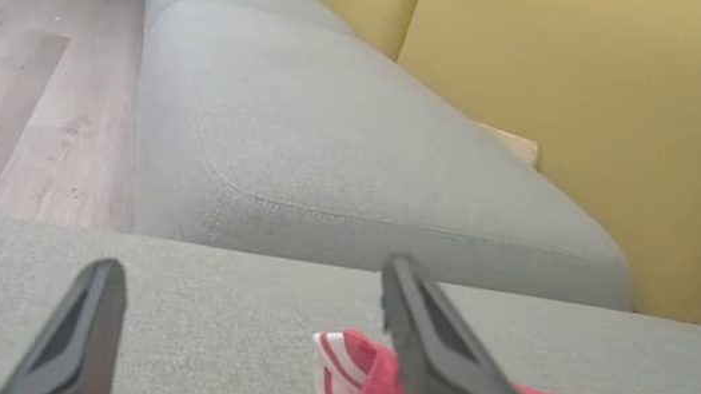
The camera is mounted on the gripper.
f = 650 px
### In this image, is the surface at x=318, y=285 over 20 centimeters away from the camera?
Yes

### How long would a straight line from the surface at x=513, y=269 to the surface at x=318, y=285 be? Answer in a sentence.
Measured point to point, the surface at x=513, y=269 and the surface at x=318, y=285 are 36.3 centimeters apart.

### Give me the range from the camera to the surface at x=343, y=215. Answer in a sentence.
From the lens, the surface at x=343, y=215 is about 67.3 centimeters away.

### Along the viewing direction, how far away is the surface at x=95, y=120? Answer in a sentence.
From the lens, the surface at x=95, y=120 is about 157.0 centimeters away.

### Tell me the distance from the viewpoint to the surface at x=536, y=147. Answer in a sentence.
From where the picture was taken, the surface at x=536, y=147 is about 113.0 centimeters away.

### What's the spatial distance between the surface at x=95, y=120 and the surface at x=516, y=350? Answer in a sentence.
The real-world distance between the surface at x=95, y=120 and the surface at x=516, y=350 is approximately 139.1 centimeters.

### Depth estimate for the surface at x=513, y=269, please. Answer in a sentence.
The surface at x=513, y=269 has a depth from the camera of 74.5 centimeters.

